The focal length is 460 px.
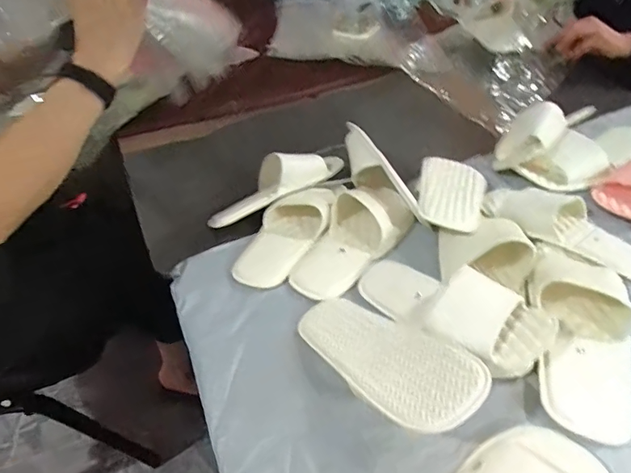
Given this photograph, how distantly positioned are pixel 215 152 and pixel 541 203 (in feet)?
2.22

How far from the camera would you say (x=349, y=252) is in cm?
65.9

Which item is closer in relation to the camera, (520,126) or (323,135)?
(520,126)

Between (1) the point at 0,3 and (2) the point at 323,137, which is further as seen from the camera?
(2) the point at 323,137

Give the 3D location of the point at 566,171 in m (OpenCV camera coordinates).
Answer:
(0.388, -0.101, 0.730)

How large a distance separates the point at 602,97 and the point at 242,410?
1.15m

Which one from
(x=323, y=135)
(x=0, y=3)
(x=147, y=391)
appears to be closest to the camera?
(x=0, y=3)

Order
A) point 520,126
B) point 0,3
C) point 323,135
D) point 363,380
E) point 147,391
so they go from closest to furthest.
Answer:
point 363,380
point 0,3
point 520,126
point 323,135
point 147,391

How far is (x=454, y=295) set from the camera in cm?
51.3

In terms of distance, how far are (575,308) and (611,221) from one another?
0.652ft

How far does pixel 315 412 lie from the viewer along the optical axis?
50.5 centimetres

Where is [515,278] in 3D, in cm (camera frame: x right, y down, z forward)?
(25.0, 5.3, 58.7)

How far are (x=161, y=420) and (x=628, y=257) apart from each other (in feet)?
3.69

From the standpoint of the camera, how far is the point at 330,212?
2.280 feet

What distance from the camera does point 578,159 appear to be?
2.418 ft

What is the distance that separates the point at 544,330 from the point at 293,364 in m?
0.28

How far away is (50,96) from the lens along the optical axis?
22.07 inches

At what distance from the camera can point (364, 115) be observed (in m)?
1.11

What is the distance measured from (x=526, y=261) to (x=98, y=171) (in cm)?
86.8

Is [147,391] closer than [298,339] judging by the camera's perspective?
No

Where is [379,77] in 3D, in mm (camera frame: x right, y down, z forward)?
(143, -359, 1049)

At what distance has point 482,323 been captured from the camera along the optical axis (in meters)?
0.50

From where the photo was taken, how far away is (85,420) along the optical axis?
3.022 feet
